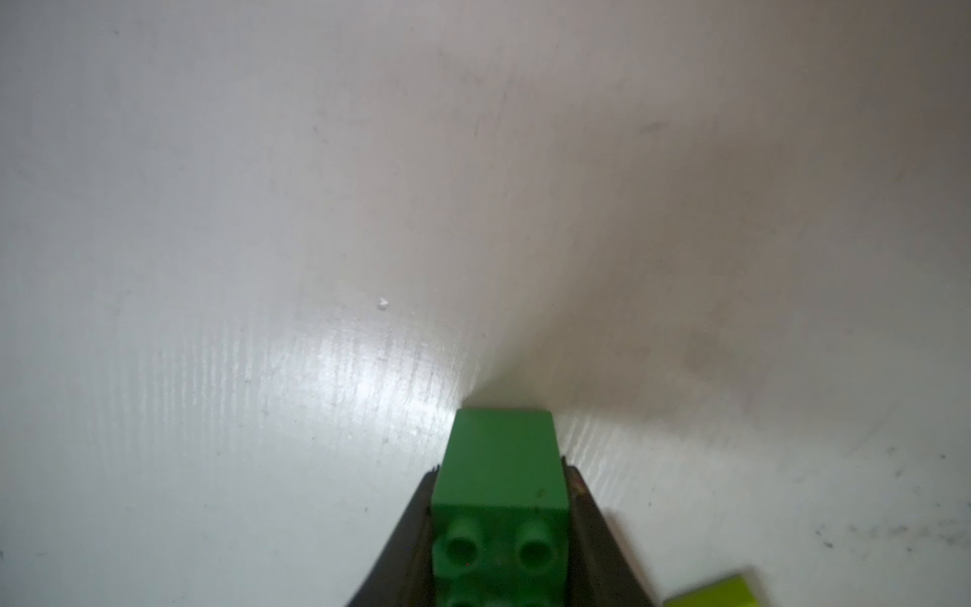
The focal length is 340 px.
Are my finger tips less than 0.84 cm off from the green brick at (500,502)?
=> no
